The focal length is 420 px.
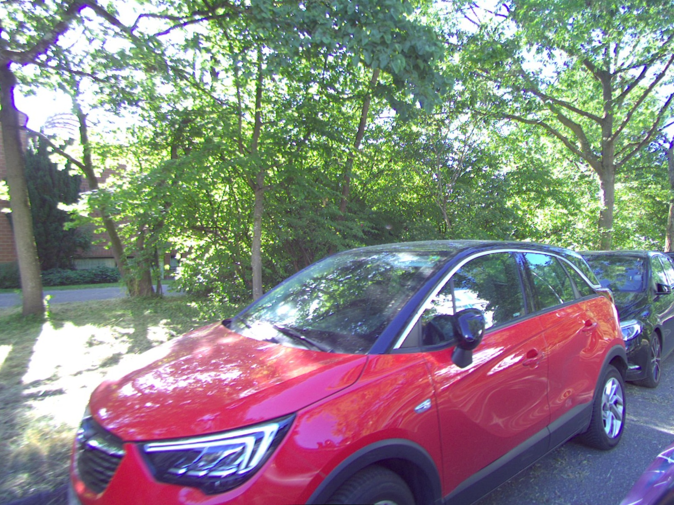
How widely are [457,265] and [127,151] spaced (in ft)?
36.6

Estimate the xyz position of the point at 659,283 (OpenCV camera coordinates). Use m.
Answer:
(4.03, 0.38, 5.24)

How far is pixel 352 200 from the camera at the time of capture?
10.9 metres

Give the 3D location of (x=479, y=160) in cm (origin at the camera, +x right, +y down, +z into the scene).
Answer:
(364, -226, 1064)

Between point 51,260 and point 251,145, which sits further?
point 51,260

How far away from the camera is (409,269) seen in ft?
7.78

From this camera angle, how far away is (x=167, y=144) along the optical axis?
29.7 feet

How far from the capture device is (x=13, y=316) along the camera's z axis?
25.1 ft

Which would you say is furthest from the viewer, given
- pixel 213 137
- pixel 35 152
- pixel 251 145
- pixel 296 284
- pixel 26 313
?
pixel 35 152

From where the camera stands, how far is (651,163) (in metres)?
25.0

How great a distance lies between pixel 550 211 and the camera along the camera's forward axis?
12850 millimetres

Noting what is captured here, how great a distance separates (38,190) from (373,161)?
492 inches

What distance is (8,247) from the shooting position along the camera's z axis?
15379 mm

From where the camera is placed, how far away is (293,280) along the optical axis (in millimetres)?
2905

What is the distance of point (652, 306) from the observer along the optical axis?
4.76 metres

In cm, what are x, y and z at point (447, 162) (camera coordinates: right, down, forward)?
(315, -246, 1179)

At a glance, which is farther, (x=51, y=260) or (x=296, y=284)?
(x=51, y=260)

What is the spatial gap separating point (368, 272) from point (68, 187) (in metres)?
17.4

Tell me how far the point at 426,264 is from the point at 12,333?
6954mm

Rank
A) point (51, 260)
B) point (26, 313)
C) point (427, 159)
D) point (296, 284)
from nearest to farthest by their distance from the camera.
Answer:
point (296, 284) → point (26, 313) → point (427, 159) → point (51, 260)

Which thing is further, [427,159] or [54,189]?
[54,189]

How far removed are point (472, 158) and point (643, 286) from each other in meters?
6.87

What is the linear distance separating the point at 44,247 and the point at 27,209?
33.3ft
